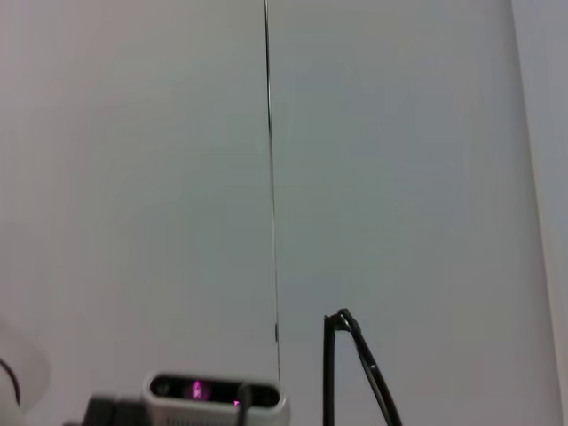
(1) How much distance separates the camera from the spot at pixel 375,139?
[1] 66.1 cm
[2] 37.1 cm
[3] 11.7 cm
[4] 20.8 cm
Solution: 1
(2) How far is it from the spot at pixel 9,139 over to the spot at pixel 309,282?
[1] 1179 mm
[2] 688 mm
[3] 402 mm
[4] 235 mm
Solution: 3
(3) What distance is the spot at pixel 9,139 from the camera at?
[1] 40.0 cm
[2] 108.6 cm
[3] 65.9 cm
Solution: 3
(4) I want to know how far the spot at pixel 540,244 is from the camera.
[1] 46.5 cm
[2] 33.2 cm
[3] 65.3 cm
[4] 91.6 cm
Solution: 3
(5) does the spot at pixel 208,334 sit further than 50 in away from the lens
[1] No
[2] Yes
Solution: 1
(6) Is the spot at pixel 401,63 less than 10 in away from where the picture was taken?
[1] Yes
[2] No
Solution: 2
